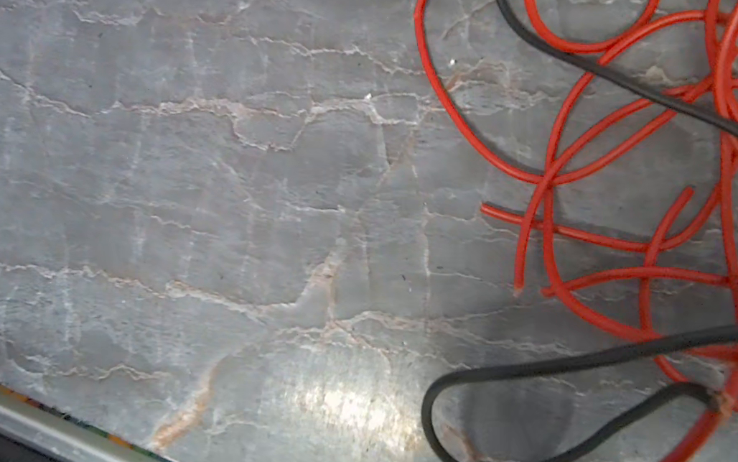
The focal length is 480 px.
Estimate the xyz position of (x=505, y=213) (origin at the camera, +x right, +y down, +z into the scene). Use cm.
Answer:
(4.8, -0.6, 16.1)

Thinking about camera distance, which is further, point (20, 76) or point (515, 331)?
point (20, 76)

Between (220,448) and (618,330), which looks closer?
(618,330)

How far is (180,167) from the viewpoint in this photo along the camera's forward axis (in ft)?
0.692

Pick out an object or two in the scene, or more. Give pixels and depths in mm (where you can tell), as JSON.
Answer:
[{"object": "grey table", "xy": [104, 106], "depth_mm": 226}, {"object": "black cable", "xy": [662, 99]}]

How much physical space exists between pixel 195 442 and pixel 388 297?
9.4 cm

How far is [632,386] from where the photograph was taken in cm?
14.8

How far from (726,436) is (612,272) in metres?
0.060

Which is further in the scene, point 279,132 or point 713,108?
point 279,132

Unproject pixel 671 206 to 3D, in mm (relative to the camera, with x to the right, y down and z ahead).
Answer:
(97, -7, 143)

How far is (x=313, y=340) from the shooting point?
7.31 inches

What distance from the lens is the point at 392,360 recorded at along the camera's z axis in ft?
0.574

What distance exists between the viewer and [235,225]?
0.657 feet

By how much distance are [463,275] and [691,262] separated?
74 millimetres

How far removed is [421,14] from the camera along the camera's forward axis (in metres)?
0.179

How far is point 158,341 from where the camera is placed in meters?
0.208

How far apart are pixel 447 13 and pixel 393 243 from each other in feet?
0.272

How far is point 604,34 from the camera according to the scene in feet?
0.519
